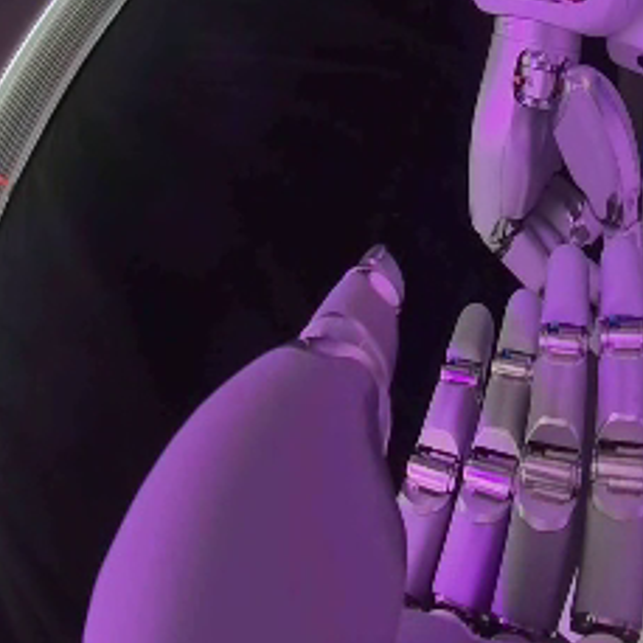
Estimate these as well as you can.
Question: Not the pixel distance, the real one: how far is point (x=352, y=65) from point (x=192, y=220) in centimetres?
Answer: about 39.9 cm

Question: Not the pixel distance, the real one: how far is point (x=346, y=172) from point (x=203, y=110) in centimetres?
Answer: about 35.5 cm

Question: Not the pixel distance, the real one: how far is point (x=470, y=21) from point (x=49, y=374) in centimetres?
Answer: about 108.3 cm

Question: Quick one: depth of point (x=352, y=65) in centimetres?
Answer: about 72.3 cm

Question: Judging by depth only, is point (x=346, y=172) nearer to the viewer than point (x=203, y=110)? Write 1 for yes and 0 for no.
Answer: 1

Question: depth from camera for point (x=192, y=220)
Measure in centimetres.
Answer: about 71.5 cm

